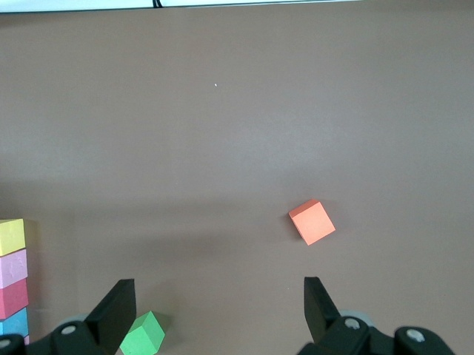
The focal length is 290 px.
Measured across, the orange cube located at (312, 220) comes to 63 mm.
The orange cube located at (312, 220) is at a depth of 539 mm.
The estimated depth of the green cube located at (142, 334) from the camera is 550 mm.
